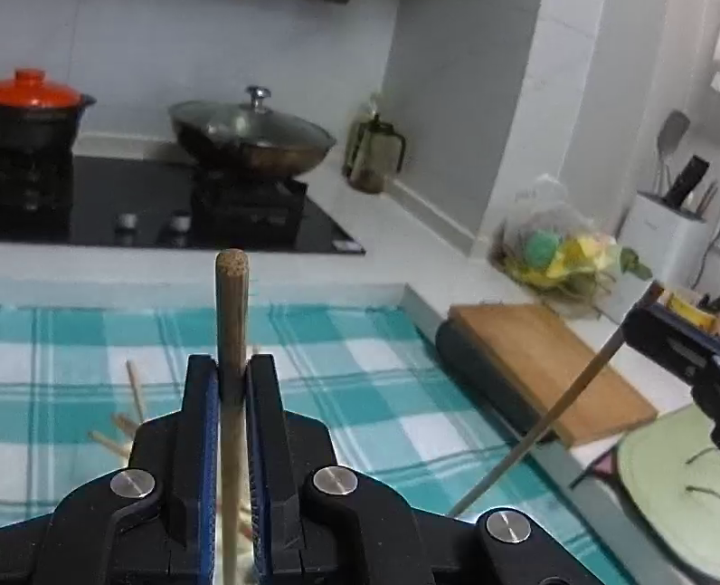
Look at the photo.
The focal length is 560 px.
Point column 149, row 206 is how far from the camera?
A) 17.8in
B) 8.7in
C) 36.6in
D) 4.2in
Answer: C
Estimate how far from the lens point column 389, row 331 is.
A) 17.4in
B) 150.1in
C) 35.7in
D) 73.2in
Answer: C
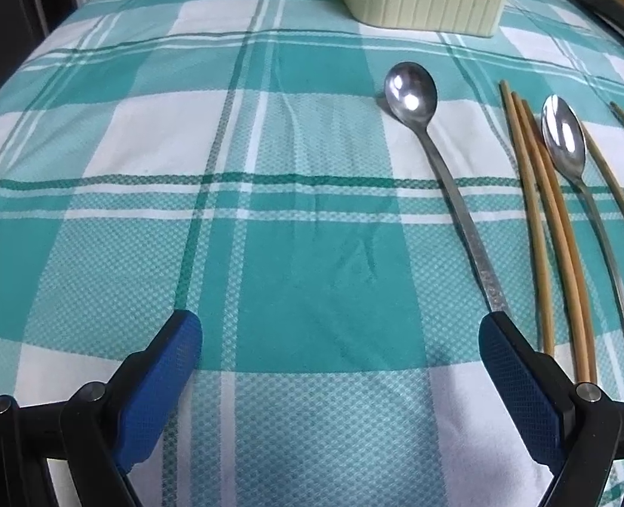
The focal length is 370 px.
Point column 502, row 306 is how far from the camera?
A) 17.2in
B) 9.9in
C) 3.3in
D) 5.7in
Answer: D
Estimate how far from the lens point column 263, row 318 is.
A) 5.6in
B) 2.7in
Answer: A
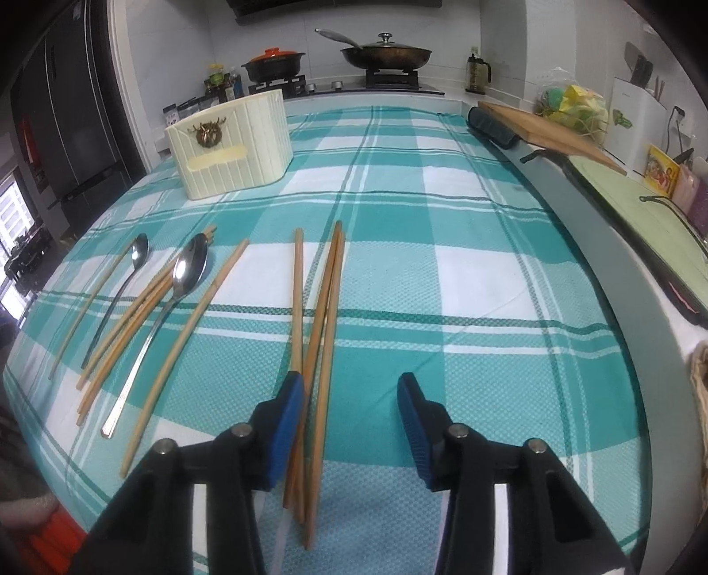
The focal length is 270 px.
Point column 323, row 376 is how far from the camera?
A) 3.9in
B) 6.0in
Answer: B
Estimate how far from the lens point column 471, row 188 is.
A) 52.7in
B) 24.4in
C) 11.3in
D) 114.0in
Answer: C
